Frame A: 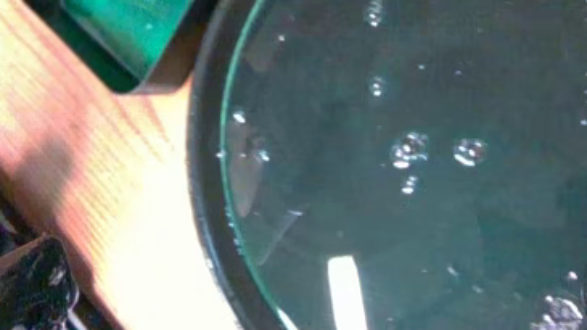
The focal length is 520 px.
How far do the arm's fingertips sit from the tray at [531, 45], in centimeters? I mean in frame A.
22.2 cm

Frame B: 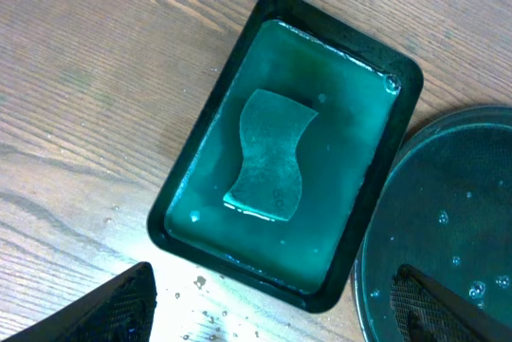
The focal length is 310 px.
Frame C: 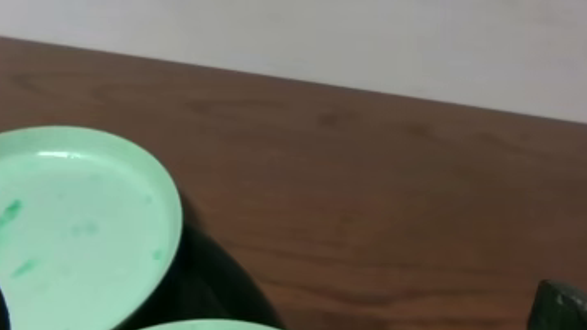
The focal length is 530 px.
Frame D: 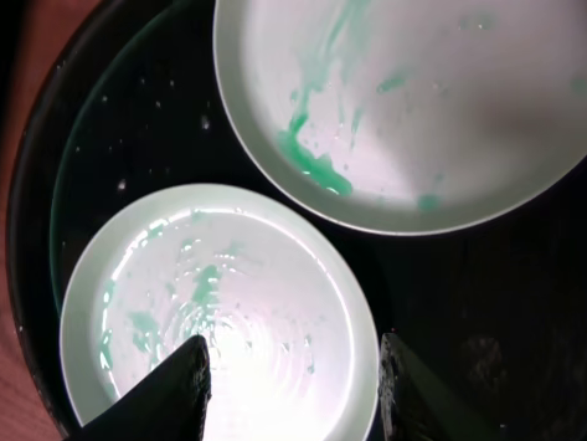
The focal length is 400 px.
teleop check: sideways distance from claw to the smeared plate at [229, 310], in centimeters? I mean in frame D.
3.5 cm left

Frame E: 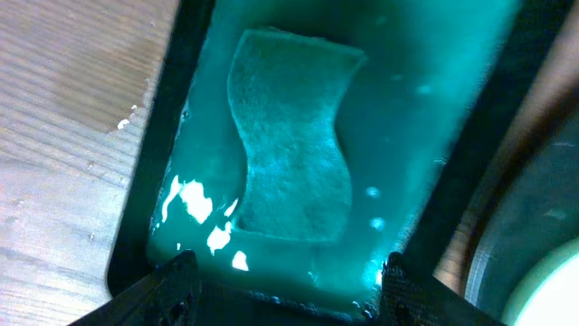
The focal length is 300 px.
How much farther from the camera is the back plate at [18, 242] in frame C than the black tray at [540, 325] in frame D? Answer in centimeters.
12.6 cm

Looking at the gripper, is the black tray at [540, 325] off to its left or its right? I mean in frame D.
right

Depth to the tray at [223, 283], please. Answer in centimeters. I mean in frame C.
31.0 cm

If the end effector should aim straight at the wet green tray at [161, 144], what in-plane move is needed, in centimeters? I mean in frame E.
8.0 cm left / 0.3 cm up

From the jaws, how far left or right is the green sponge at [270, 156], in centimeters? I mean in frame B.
0.3 cm left

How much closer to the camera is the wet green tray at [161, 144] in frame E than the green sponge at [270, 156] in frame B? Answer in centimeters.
11.3 cm

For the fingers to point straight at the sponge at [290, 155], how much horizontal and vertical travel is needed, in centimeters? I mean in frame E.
0.0 cm right / 0.4 cm up

